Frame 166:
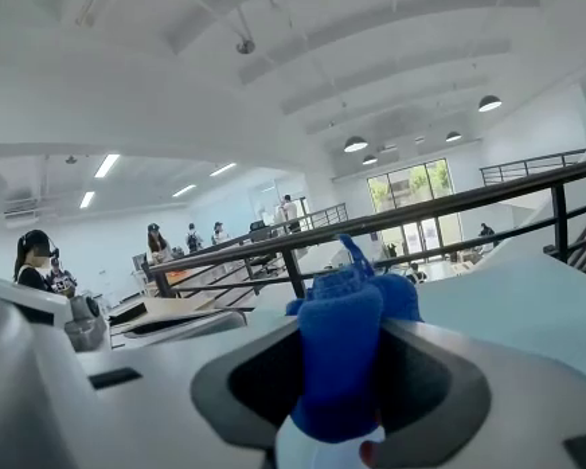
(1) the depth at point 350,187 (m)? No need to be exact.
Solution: 6.8
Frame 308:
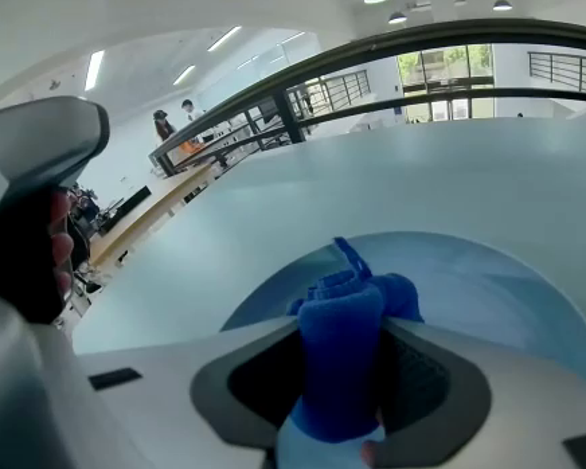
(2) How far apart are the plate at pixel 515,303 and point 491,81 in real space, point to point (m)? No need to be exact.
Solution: 7.1
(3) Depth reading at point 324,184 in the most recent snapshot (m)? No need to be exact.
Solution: 0.3
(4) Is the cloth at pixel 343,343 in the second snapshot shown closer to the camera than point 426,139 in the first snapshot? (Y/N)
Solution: Y
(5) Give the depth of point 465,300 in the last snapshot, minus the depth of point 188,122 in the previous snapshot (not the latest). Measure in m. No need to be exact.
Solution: -2.4
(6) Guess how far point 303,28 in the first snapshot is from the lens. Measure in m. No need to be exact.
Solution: 2.2
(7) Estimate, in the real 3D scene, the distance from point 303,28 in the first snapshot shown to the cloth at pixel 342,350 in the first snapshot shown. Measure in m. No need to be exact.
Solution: 3.8
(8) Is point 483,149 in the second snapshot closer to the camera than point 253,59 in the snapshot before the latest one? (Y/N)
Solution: Y
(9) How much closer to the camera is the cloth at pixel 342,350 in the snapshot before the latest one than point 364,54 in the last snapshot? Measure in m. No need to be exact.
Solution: 0.4
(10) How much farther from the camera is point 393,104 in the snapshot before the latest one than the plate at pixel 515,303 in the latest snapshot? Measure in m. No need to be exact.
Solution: 4.1
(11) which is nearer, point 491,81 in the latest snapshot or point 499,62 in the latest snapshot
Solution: point 499,62 in the latest snapshot
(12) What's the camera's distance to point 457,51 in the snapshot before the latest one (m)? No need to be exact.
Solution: 2.2
